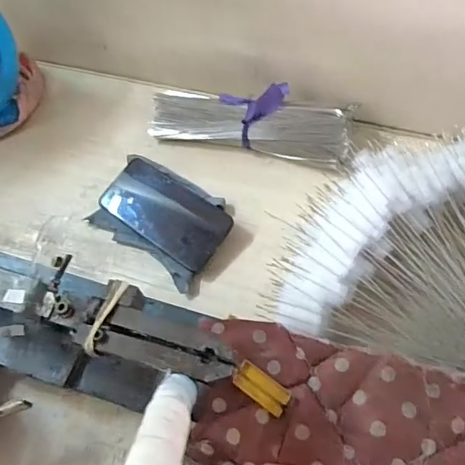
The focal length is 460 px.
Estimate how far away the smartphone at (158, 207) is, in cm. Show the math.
Edge pixels: (118, 174), (221, 245)
True span across the line of sight ~ 15.0 cm
Apparent span = sqrt((221 - 118)**2 + (245 - 174)**2) = 125 px
Distance from the camera = focal length * true span / apparent span = 460 * 15.0 / 125 = 55.2 cm
